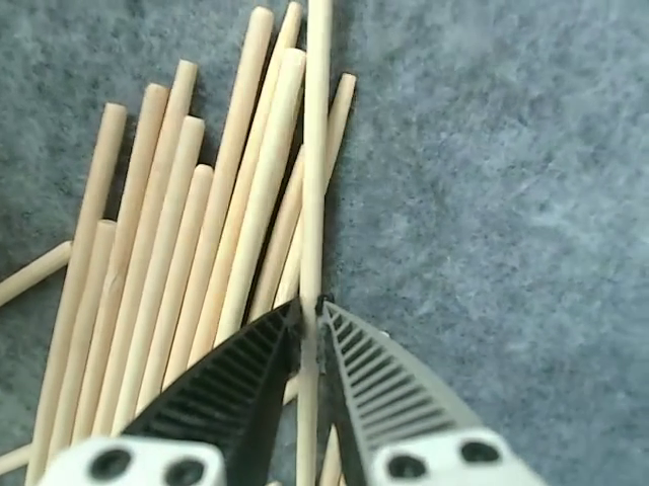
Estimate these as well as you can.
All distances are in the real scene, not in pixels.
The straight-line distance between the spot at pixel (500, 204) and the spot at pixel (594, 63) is 3.8 cm.
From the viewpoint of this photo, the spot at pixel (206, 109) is 11.9 cm away.
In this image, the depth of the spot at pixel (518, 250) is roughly 11.9 cm.
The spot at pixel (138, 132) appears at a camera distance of 11.9 cm.
